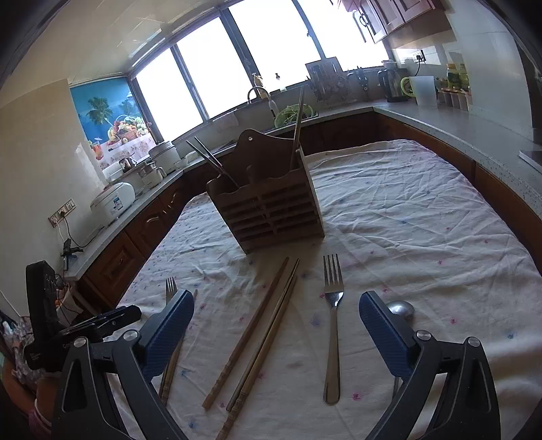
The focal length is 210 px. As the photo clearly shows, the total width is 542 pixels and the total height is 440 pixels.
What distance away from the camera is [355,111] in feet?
3.40

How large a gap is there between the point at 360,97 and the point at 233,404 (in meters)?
1.79

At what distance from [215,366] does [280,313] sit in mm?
104

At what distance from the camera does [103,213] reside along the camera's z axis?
1.03 m

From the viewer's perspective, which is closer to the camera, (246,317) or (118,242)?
(246,317)

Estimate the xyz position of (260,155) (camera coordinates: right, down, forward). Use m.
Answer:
(-0.024, -0.124, 0.320)

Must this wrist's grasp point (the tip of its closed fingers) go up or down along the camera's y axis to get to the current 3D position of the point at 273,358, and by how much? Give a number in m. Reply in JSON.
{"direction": "down", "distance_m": 0.098}

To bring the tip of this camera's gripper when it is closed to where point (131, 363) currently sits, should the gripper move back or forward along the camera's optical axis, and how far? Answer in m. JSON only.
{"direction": "back", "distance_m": 0.081}

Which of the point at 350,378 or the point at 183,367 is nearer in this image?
the point at 350,378

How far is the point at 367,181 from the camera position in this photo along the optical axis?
409mm

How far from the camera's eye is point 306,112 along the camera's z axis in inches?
51.94

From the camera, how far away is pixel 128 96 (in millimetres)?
1583

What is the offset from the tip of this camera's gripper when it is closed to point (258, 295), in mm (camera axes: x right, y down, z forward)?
(-24, 50, 147)

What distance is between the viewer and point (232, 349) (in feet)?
0.72

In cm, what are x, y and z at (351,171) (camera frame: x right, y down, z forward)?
(18.6, -15.0, 47.2)

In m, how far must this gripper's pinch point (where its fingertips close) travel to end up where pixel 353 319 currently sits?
0.12

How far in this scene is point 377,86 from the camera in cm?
117.3

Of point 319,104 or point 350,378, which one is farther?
point 319,104

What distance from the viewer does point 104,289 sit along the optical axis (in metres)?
0.77

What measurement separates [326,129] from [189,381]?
1.33 metres

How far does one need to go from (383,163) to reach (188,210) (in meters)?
0.63

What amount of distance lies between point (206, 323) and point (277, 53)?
2.11m

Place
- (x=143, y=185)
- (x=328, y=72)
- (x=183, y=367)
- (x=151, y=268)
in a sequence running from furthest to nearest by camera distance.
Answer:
1. (x=143, y=185)
2. (x=328, y=72)
3. (x=151, y=268)
4. (x=183, y=367)

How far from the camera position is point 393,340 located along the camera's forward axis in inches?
2.74

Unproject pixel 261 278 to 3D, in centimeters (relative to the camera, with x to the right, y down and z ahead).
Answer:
(-2.0, 6.8, 30.0)

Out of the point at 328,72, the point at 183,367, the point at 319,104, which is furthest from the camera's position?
the point at 319,104

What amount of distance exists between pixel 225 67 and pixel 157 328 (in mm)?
2283
